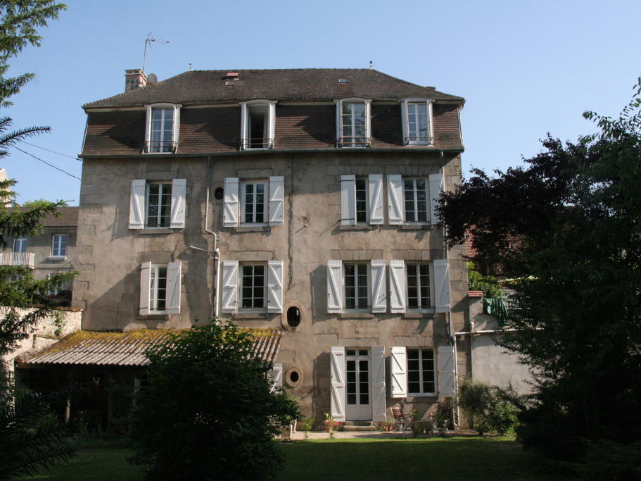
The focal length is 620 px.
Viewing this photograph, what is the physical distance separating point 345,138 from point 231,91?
4024 millimetres

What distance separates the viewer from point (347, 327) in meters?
16.9

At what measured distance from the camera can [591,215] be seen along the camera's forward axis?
9649mm

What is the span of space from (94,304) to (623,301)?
45.5 ft

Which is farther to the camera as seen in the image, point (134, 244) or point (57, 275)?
point (134, 244)

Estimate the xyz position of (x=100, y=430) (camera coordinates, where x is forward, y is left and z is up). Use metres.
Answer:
(14.17, 5.06, -4.36)

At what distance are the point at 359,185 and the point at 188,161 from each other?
16.3ft

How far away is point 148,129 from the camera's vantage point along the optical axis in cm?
1785

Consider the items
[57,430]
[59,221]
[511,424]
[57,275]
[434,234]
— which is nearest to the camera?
[57,430]

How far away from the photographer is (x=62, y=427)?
2.92 meters

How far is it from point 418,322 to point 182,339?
404 inches

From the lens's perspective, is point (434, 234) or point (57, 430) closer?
point (57, 430)

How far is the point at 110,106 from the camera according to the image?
18.2 m

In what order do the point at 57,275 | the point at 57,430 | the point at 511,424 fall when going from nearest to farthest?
the point at 57,430
the point at 57,275
the point at 511,424

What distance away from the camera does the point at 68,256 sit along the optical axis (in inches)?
1282

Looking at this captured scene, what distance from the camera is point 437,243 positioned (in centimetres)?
1729

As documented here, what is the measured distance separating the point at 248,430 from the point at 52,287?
9.84 feet

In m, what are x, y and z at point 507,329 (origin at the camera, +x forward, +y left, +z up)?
(14.75, -4.45, -2.11)

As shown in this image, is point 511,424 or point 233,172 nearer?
point 511,424

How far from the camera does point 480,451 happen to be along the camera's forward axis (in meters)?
11.6

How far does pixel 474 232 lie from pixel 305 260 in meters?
5.13

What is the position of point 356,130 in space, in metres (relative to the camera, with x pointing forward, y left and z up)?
(17.74, -1.03, 3.15)

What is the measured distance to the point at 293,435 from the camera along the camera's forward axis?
15082 mm
